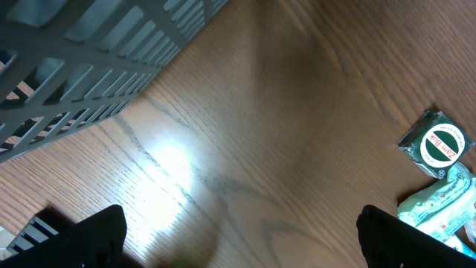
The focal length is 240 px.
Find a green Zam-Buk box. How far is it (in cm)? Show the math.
Pixel: (435, 142)
Opposite edges: (417, 164), (453, 123)
Size in pixels = sqrt((453 - 417)^2 + (164 - 123)^2) = 55 px
True size ≈ 6.5 cm
Distance = focal length * true size / size in pixels = 240 * 6.5 / 55 = 28.4 cm
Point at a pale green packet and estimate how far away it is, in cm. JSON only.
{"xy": [432, 199], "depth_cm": 30.5}
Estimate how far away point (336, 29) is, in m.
0.297
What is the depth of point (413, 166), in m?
0.327
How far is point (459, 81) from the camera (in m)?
0.312
